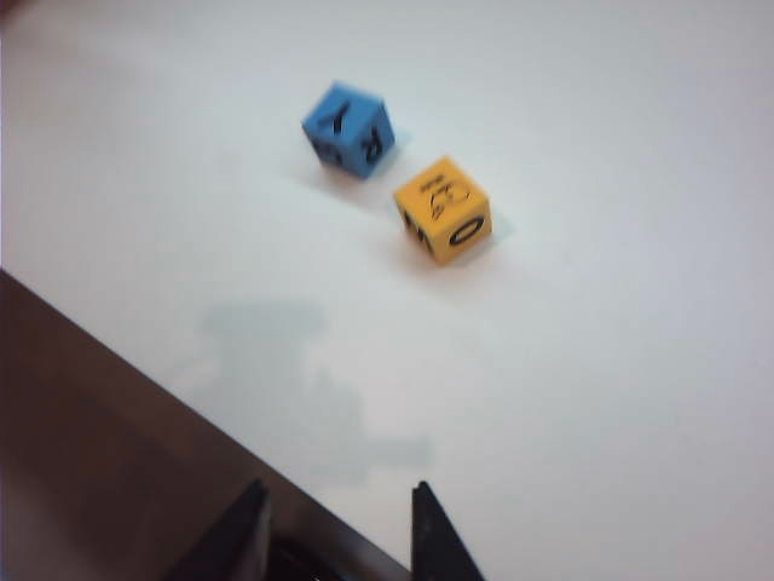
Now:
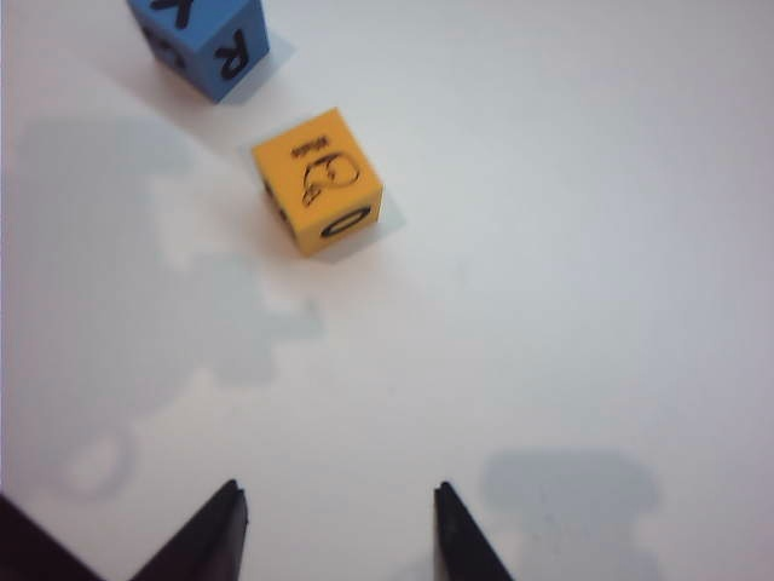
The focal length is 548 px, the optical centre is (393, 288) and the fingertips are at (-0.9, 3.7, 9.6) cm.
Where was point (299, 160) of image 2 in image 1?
[426, 192]
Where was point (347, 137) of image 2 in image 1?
[457, 171]
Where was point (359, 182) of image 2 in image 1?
[470, 197]
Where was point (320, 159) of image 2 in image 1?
[440, 188]
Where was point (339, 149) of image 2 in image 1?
[452, 179]
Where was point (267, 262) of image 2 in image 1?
[413, 275]
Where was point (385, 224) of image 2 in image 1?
[498, 233]
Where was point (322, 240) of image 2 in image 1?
[451, 248]
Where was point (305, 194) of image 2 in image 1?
[433, 212]
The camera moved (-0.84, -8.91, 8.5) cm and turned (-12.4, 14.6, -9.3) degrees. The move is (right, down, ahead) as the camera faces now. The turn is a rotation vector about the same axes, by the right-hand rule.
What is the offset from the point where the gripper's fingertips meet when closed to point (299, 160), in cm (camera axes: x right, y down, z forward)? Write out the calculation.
Same point in image 1: (426, 192)
Lens distortion: small
Without the rotation = (426, 192) rotated by (12.4, -14.6, 9.3) degrees = (309, 56)
Disparity in y = 56 - 160 = -104 px
Pixels from centre = 56 - 288 = -232 px
Depth = (focal length · move down - pixels from centre · move ahead) / disparity = (548 · (-8.91) - (-232) · 8.5) / (-104) = (-4882.68 - (-1972)) / (-104) = -2910.68 / (-104) = 28.0 cm
Right of the camera = (x - centre x) · depth / focal length = (299 - 393) · 28.0 / 548 = -4.8 cm
Down from the camera = (y - centre y) · depth / focal length = (160 - 288) · 28.0 / 548 = -6.5 cm
Offset = (right, down, depth) - fingertips = (-4.8, -6.5, 28.0) - (-0.9, 3.7, 9.6) = (-3.9, -10.2, 18.4) cm
Between the fingers? no
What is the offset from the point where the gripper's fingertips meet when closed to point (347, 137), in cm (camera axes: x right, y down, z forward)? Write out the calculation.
Same point in image 1: (457, 171)
Lens distortion: small
Without the rotation = (457, 171) rotated by (12.4, -14.6, 9.3) degrees = (346, 40)
Disparity in y = 40 - 137 = -97 px
Pixels from centre = 40 - 288 = -248 px
Depth = (focal length · move down - pixels from centre · move ahead) / disparity = (548 · (-8.91) - (-248) · 8.5) / (-97) = (-4882.68 - (-2108)) / (-97) = -2774.68 / (-97) = 28.6 cm
Right of the camera = (x - centre x) · depth / focal length = (347 - 393) · 28.6 / 548 = -2.4 cm
Down from the camera = (y - centre y) · depth / focal length = (137 - 288) · 28.6 / 548 = -7.9 cm
Offset = (right, down, depth) - fingertips = (-2.4, -7.9, 28.6) - (-0.9, 3.7, 9.6) = (-1.5, -11.6, 19.0) cm
Between the fingers? no
